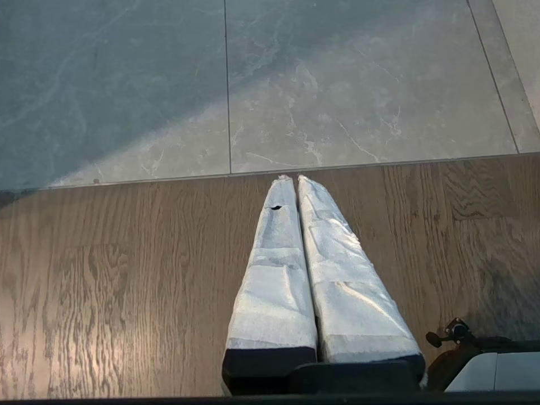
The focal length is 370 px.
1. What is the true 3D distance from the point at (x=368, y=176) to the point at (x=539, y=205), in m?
My estimate is 0.343 m.
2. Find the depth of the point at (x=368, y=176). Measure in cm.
76.5 cm, roughly.
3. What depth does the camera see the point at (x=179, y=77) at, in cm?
Approximately 85.6 cm.
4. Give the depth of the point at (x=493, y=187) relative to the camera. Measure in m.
It's roughly 0.756 m from the lens.
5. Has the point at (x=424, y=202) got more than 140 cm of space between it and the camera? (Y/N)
N
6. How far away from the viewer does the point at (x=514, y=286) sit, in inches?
Depth: 27.1 in.
